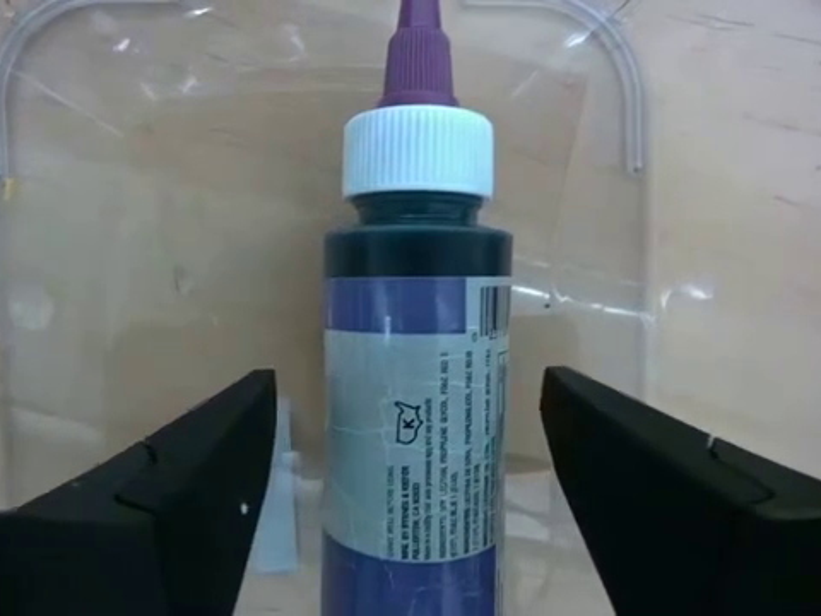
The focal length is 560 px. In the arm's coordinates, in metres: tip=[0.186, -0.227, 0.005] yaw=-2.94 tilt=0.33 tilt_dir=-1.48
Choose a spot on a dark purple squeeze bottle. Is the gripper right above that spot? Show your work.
Dark purple squeeze bottle: pixel (414, 385)
Spot straight below the gripper: (422, 399)
Offset right in the image ≈ -0.004 m
Offset up in the image ≈ 0.007 m
Image right, in the arm's axes = (cos(yaw), sin(yaw)) = (cos(-2.94), sin(-2.94)) = (-0.980, -0.200)
Image up, in the arm's axes = (-sin(yaw), cos(yaw)) = (0.200, -0.980)
Move = offset right × image right + offset up × image up = -0.004 × (-0.980, -0.200) + 0.007 × (0.200, -0.980) = (0.005, -0.006) m
Goal = tip + move = (0.186, -0.227) + (0.005, -0.006) = (0.191, -0.233) m
Length of the move = √(0.005² + (-0.006)²) = 0.008 m
Lined up (within 0.02 m)? 0.008 < 0.02, so yes
